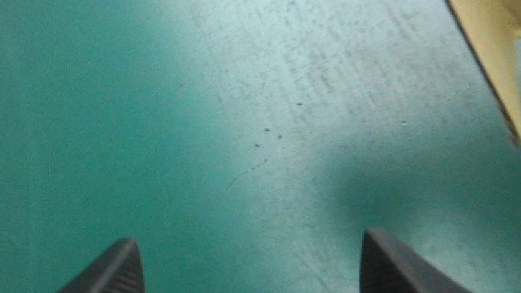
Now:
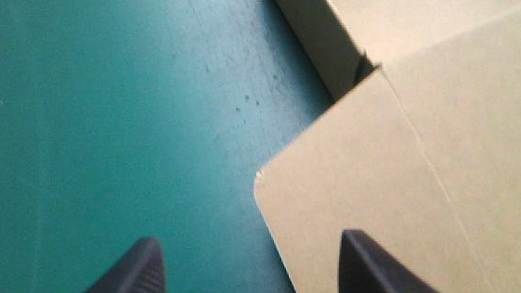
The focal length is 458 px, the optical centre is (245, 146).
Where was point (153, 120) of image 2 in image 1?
[159, 161]
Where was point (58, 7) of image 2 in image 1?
[58, 39]
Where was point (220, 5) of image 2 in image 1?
[235, 27]
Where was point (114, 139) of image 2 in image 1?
[113, 185]
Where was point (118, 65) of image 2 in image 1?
[120, 99]
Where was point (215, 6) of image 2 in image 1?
[230, 28]
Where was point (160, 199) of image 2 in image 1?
[164, 258]
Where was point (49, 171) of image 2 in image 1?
[39, 225]
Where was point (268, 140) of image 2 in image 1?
[294, 182]
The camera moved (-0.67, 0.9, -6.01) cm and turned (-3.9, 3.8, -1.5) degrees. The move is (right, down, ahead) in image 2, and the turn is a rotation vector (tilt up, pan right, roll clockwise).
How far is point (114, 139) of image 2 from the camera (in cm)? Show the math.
Same point in image 1: (113, 185)
Lens distortion: small
With the camera's turn undone = (113, 185) rotated by (3.9, -3.8, 1.5) degrees = (79, 150)
Disparity in x = 79 - 114 = -35 px
Pixels from centre = 79 - 245 = -166 px
Depth = (focal length * move right - pixels from centre * move ahead) / disparity = (458 * (-0.67) - (-166) * (-6.01)) / (-35) = (-306.86 - 997.66) / (-35) = -1304.52 / (-35) = 37.3 cm
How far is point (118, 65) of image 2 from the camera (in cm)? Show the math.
Same point in image 1: (120, 99)
Lens distortion: small
With the camera's turn undone = (120, 99) rotated by (3.9, -3.8, 1.5) degrees = (87, 62)
Disparity in x = 87 - 118 = -31 px
Pixels from centre = 87 - 245 = -158 px
Depth = (focal length * move right - pixels from centre * move ahead) / disparity = (458 * (-0.67) - (-158) * (-6.01)) / (-31) = (-306.86 - 949.58) / (-31) = -1256.44 / (-31) = 40.5 cm
